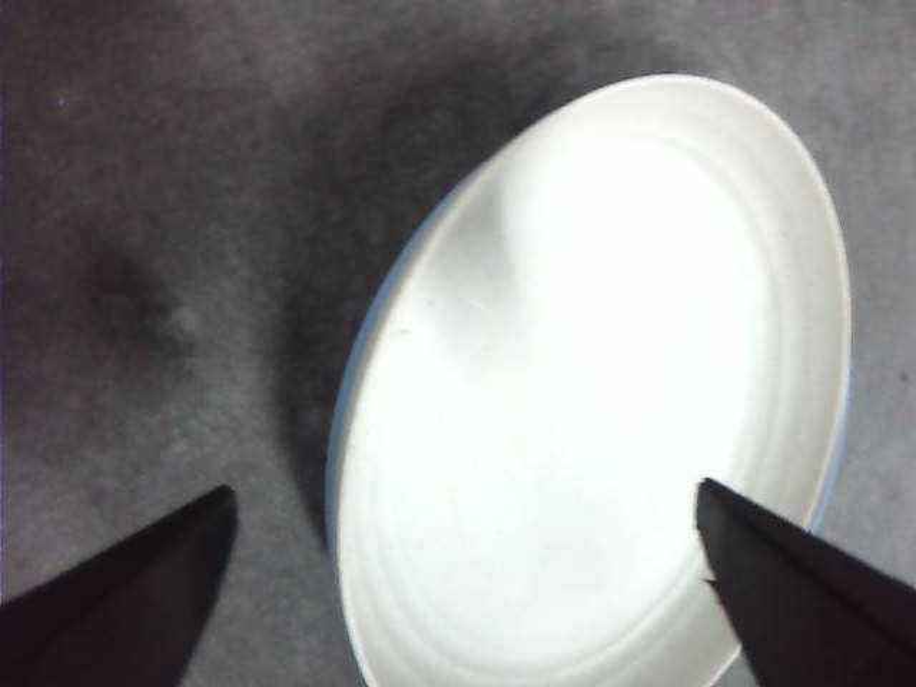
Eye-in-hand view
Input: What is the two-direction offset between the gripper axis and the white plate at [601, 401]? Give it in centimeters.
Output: right 4.2 centimeters; down 2.1 centimeters
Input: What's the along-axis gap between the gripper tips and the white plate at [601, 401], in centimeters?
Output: 8.7 centimeters
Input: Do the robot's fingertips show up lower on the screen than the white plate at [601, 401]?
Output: yes
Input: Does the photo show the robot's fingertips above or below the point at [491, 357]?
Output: below
